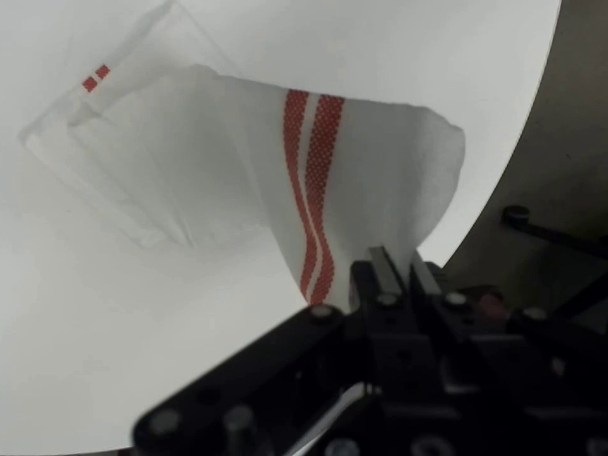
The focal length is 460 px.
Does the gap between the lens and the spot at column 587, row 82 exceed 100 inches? No
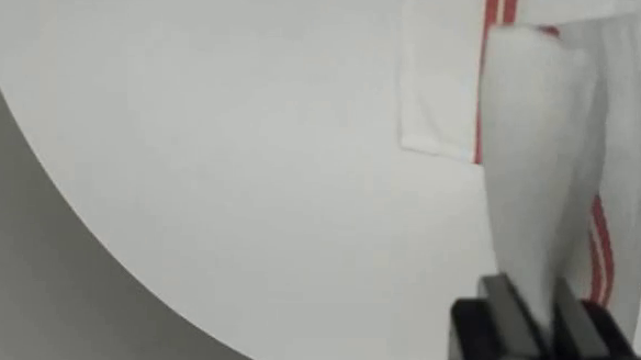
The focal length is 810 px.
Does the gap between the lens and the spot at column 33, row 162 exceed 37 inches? Yes
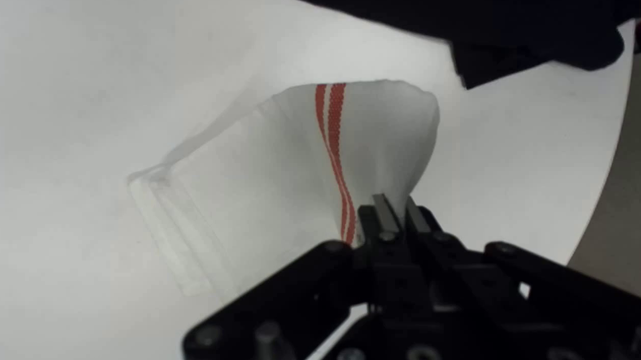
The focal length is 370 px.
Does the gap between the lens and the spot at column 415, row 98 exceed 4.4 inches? Yes
